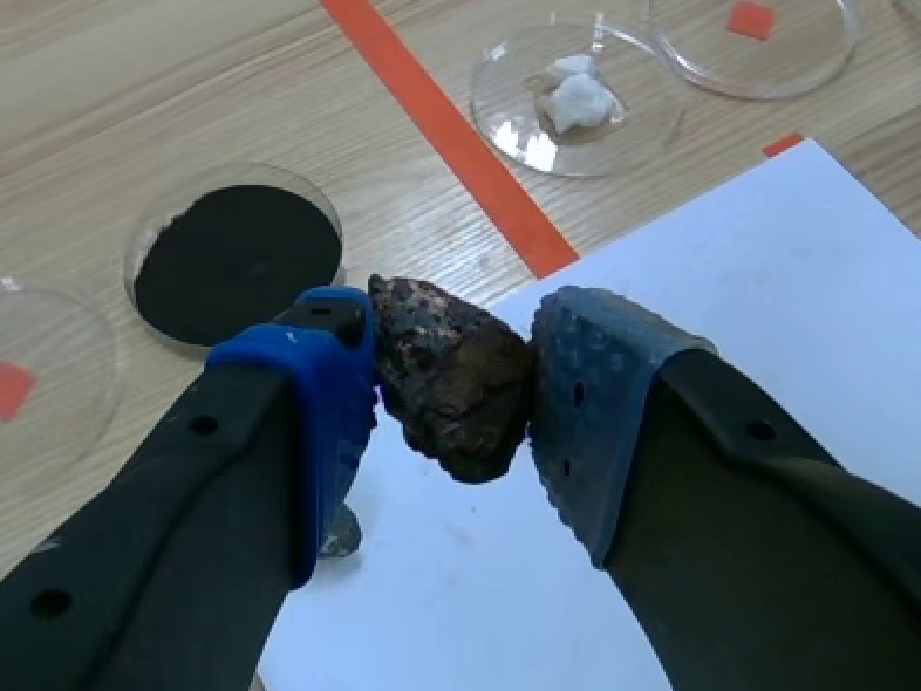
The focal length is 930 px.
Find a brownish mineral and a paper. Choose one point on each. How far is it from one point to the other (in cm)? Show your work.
Brownish mineral: at (453, 366), depth ≈ 12.6 cm
Paper: at (469, 689), depth ≈ 28.7 cm
Offset across the image ≈ 10.7 cm
Depth offset = 28.7 - 12.6 = 16.1 cm
Straight-line distance = √(offset across the image² + depth offset²) = √(10.7² + 16.1²) = 19.3 cm
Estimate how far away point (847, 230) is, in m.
0.363
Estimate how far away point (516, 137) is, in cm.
39.7
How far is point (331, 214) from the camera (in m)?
0.382
